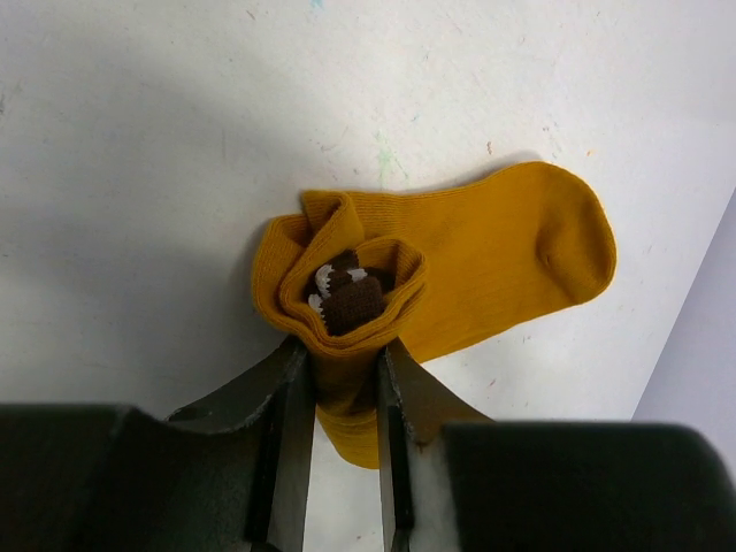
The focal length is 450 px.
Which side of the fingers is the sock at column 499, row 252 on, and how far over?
Something like 6.6 cm right.
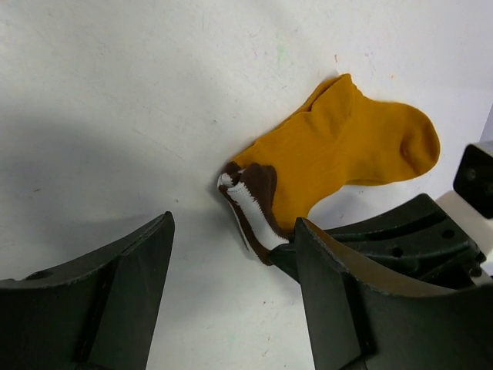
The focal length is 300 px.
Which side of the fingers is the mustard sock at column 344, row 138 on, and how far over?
Something like 8.8 cm right.
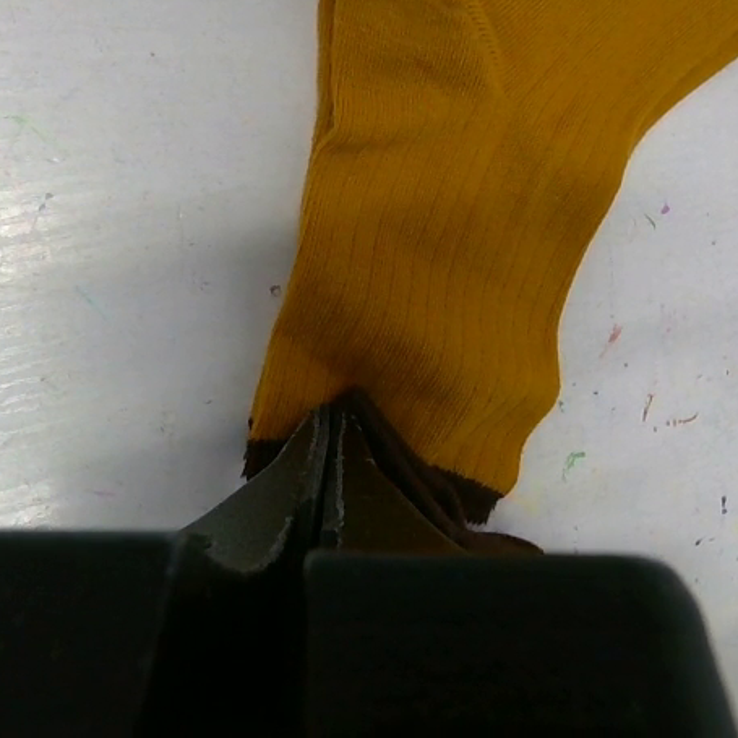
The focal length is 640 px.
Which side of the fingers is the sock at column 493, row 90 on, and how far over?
Something like 3.9 cm right.
